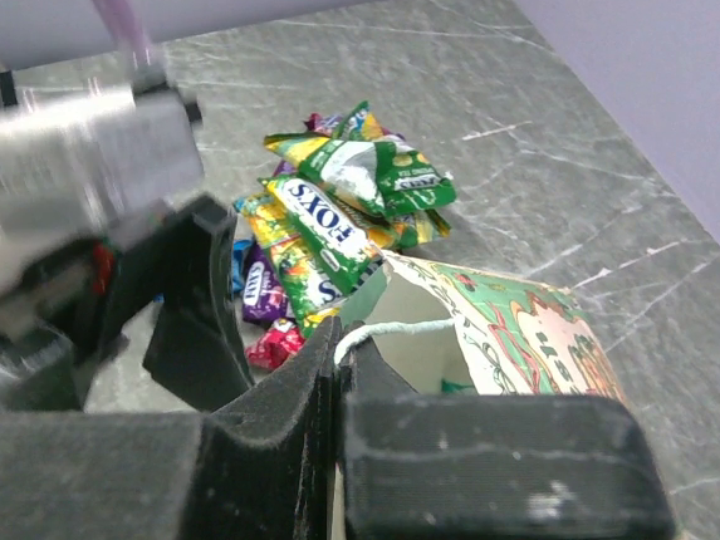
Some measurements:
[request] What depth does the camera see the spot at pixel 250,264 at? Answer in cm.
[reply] About 48.6 cm
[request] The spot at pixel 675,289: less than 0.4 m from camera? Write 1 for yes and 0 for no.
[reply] 0
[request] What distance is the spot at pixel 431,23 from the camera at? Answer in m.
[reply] About 0.715 m
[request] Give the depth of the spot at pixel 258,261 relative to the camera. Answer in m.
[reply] About 0.477 m
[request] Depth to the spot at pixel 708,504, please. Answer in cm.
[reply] About 44.5 cm
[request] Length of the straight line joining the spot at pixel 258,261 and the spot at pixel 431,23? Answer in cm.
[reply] About 47.1 cm
